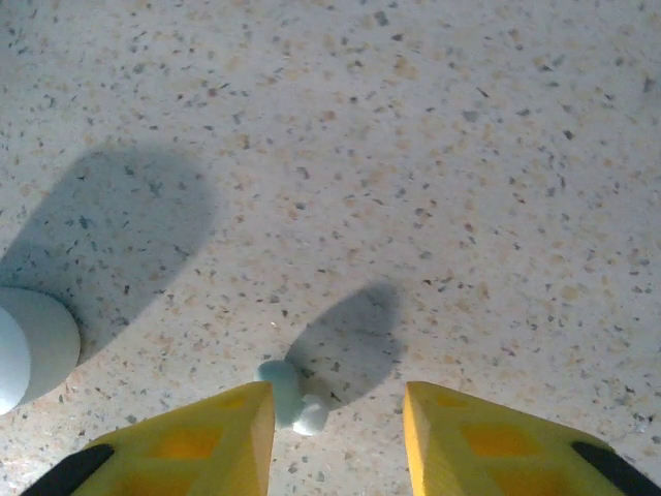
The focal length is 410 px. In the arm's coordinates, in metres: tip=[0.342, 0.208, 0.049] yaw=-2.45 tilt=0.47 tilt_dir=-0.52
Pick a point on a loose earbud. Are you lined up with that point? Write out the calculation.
Loose earbud: at (289, 399)
Going straight down, the gripper lands at: (358, 356)
Offset right in the picture ≈ -0.020 m
Offset up in the picture ≈ -0.012 m
Picture right, in the arm's axes = (cos(yaw), sin(yaw)) = (cos(-2.45), sin(-2.45)) = (-0.770, -0.638)
Picture up, in the arm's axes = (-sin(yaw), cos(yaw)) = (0.638, -0.770)
Move = offset right * picture right + offset up * picture up = -0.020 * (-0.770, -0.638) + (-0.012) * (0.638, -0.770) = (0.008, 0.022) m
Goal = tip + move = (0.342, 0.208) + (0.008, 0.022) = (0.350, 0.230) m
Length of the move = sqrt(0.008^2 + 0.022^2) = 0.023 m
Lined up (within 0.02 m)? 0.023 >= 0.02, so no
